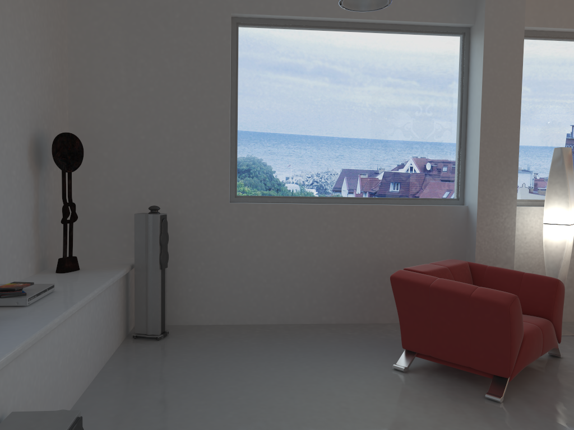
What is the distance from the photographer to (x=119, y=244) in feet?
15.6

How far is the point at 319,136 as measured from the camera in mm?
4983

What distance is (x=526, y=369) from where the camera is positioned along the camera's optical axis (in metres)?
3.81

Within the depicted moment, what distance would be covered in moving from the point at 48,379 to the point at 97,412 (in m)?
0.46

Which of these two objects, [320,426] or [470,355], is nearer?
[320,426]

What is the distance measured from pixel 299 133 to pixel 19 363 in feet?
10.9

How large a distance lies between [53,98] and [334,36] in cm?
268

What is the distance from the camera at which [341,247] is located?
4.94 metres

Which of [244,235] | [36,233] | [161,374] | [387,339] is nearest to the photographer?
[161,374]

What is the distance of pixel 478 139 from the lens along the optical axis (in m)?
4.81

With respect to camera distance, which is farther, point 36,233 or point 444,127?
point 444,127

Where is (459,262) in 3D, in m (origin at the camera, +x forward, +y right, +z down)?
(4.35, 1.51, 0.41)

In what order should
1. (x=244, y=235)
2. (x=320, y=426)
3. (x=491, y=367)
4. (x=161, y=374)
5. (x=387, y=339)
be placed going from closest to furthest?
(x=320, y=426), (x=491, y=367), (x=161, y=374), (x=387, y=339), (x=244, y=235)

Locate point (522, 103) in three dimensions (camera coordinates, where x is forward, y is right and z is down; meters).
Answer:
(5.14, 2.43, -1.15)

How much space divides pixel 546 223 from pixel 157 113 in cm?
384

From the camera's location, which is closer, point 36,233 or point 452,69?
point 36,233

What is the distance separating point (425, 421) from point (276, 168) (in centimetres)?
279

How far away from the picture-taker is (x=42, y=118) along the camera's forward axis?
4.05 metres

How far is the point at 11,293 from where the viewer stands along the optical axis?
293 centimetres

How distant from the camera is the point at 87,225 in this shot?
4718mm

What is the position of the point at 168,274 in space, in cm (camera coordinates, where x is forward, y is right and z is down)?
(481, -115, 57)

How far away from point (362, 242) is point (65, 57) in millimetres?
3289

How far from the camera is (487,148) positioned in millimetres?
4803
